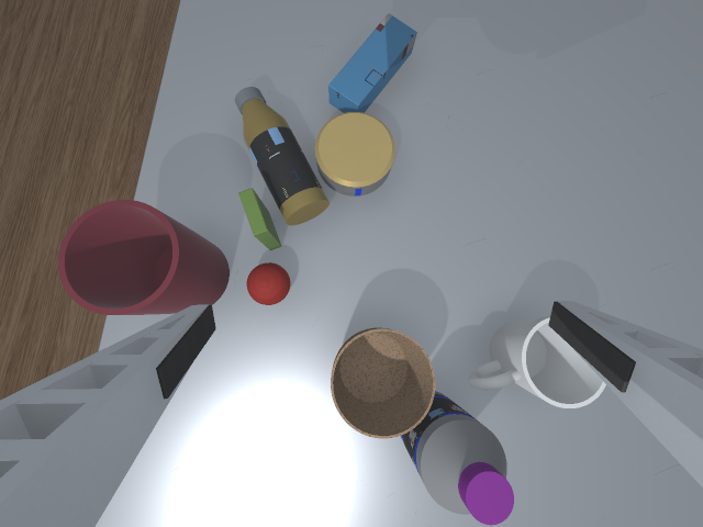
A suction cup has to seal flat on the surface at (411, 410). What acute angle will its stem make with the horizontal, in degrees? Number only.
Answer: 2
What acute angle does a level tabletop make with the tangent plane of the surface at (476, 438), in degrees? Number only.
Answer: 55
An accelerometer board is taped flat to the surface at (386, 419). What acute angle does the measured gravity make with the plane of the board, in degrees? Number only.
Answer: 3
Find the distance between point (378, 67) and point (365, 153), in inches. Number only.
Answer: 4.1
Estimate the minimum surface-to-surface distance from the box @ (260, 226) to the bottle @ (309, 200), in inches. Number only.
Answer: 0.5
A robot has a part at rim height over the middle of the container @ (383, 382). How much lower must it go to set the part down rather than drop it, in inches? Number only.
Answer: 3.0
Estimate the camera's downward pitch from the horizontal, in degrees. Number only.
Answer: 81
